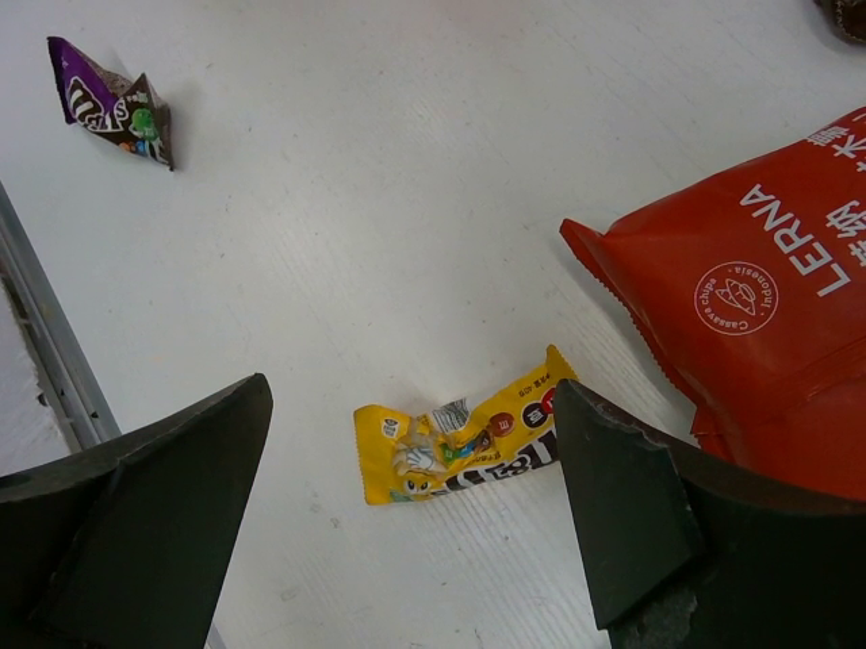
For alignment with the large red crisp bag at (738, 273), is a left correction of the hand required? Return a boolean.
false
What's the depth to the large red crisp bag?
18.4cm
